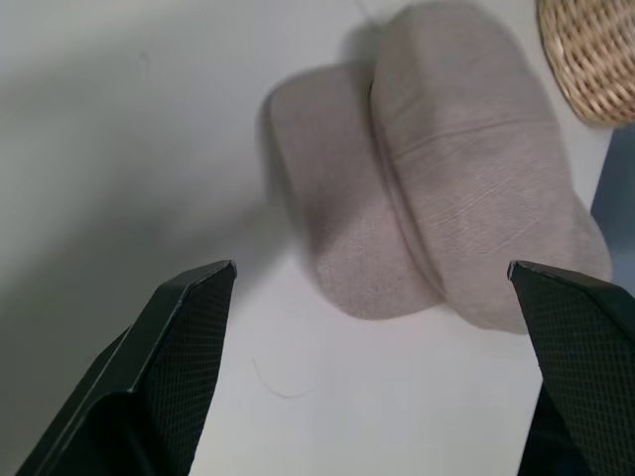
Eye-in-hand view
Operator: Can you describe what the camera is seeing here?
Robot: A greyish-beige cap with a brim lies on a smooth white surface. Part of a woven, wicker-like object shows in the top right corner. Dark textured gripper fingers come into view from the lower left and lower right.
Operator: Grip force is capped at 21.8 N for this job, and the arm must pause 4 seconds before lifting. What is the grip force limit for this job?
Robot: The grip force limit is 21.8 N.
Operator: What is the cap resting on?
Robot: The cap is resting on a white surface that looks like a tabletop.
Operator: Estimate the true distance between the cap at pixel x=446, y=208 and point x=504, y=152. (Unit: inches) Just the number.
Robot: 1.3
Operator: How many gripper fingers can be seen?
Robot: Two gripper fingers.
